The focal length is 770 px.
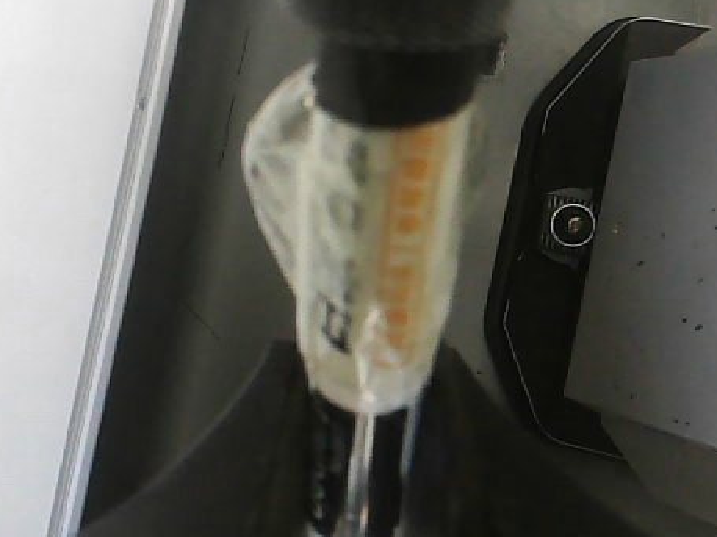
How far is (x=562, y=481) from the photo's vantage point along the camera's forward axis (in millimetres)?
79

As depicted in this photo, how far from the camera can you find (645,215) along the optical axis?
2.359 ft

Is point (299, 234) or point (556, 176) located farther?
point (556, 176)

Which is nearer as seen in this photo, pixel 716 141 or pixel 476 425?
pixel 476 425

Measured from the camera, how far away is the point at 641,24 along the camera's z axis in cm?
87.4

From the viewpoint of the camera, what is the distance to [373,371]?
8.8cm

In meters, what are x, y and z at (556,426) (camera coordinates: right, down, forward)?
(0.229, 0.182, 0.902)

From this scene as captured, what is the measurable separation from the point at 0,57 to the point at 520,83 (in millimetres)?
785

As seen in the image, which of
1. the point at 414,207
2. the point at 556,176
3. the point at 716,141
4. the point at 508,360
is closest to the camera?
the point at 414,207

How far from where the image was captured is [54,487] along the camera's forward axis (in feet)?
1.344

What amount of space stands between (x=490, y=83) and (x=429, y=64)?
0.997 meters

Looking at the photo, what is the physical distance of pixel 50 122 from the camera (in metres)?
0.363

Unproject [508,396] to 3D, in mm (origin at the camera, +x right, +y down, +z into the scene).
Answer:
(198, 170, 1029)

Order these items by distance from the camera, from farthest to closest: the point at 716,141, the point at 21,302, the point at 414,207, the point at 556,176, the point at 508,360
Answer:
1. the point at 508,360
2. the point at 556,176
3. the point at 716,141
4. the point at 21,302
5. the point at 414,207

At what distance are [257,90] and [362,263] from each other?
3.354ft

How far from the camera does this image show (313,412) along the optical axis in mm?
99

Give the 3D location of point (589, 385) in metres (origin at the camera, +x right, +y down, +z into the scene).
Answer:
(0.231, 0.117, 0.777)

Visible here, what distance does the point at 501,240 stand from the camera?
1.021 meters

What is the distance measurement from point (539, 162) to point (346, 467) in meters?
0.857

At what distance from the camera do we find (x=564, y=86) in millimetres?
913

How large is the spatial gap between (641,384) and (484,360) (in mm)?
371

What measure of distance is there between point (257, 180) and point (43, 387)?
341 mm

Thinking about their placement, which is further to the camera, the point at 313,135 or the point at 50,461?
the point at 50,461
